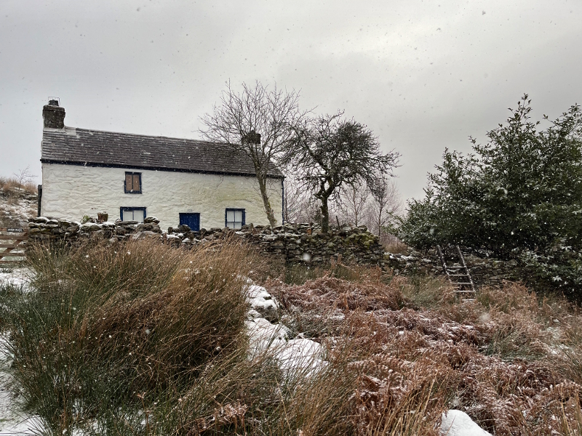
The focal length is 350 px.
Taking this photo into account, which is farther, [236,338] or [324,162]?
[324,162]

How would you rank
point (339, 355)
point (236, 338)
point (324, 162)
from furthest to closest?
1. point (324, 162)
2. point (236, 338)
3. point (339, 355)

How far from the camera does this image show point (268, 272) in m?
8.43

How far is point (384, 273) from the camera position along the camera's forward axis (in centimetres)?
998

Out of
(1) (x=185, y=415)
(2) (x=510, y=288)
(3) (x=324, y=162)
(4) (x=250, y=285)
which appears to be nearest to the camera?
(1) (x=185, y=415)

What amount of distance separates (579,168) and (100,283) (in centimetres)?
1268

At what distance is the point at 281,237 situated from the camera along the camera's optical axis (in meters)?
11.0

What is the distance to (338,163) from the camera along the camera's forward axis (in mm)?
16594

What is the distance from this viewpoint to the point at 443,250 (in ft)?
39.2

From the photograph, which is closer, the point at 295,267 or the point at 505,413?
the point at 505,413

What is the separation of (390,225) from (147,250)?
10.7 metres

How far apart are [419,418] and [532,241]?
11.5m

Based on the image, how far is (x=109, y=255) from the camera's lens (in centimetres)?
460

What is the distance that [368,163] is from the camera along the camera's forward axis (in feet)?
54.9

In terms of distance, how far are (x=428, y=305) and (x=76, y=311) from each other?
5.66m

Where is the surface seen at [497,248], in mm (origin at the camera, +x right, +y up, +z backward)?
(7046, -1056, -11812)

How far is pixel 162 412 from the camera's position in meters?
2.04

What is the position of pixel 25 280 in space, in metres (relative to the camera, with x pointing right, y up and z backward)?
(-3.95, -0.94, -5.16)

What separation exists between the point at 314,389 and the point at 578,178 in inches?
477

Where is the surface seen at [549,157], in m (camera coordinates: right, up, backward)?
(8.03, 1.89, -10.73)

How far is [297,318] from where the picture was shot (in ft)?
13.9

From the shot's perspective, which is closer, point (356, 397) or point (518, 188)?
point (356, 397)

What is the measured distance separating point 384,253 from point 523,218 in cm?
423
